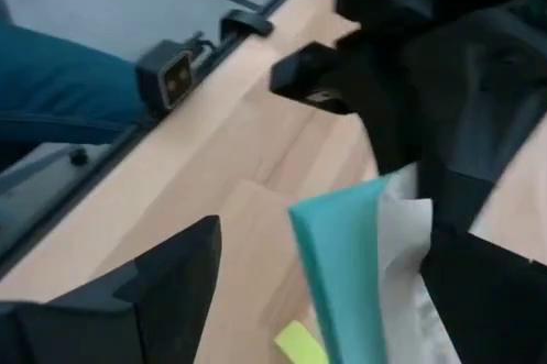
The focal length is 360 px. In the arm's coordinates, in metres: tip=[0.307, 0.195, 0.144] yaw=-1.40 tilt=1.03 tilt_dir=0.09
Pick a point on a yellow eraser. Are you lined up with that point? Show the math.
Yellow eraser: at (296, 342)
Where the gripper would land if lowered vertically: (315, 231)
Offset right in the image ≈ 0.018 m (measured parallel to the ground, though from here the point appears left of the landing spot)
Offset up in the image ≈ 0.001 m
Image right, in the arm's axes = (cos(yaw), sin(yaw)) = (cos(-1.40), sin(-1.40)) = (0.170, -0.985)
Image up, in the arm's axes = (-sin(yaw), cos(yaw)) = (0.985, 0.170)
Move = offset right · image right + offset up · image up = 0.018 · (0.170, -0.985) + 0.001 · (0.985, 0.170) = (0.004, -0.018) m
Goal = tip + move = (0.307, 0.195) + (0.004, -0.018) = (0.311, 0.177) m
Distance to move = √(0.004² + (-0.018)²) = 0.018 m
Lined up (within 0.02 m)? 0.018 < 0.02, so yes
